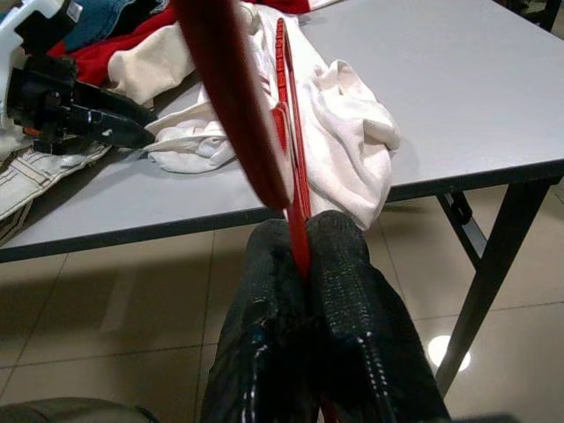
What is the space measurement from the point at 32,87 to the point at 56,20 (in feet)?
0.169

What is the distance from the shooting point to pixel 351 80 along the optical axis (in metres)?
0.334

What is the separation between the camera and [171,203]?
0.928ft

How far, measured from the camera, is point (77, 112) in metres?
0.280

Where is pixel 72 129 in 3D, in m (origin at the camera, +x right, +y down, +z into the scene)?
(-0.171, -0.063, 0.285)

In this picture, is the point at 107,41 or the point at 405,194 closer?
the point at 405,194

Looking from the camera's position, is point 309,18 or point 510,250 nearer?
point 510,250

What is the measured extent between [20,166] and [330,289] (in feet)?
1.083

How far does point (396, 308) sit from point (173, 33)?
1.367ft

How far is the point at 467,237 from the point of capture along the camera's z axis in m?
0.449

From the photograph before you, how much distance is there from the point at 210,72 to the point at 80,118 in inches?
11.22

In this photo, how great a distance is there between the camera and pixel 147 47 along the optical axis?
14.79 inches

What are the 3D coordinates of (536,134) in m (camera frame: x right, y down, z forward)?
(0.198, -0.058, 0.277)

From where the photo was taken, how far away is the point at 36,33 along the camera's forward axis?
0.244 meters

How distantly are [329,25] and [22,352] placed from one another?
114.4 centimetres

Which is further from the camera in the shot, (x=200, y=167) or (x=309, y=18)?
(x=309, y=18)

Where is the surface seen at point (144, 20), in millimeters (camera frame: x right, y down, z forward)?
(-171, -229, 430)

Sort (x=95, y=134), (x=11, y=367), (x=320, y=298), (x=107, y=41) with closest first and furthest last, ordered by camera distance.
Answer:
1. (x=320, y=298)
2. (x=95, y=134)
3. (x=107, y=41)
4. (x=11, y=367)

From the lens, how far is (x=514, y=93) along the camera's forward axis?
31.7cm

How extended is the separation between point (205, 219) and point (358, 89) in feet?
0.601

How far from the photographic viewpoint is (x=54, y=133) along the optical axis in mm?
280

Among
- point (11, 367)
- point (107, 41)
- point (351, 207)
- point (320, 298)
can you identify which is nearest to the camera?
point (320, 298)

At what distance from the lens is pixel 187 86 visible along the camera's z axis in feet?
1.333
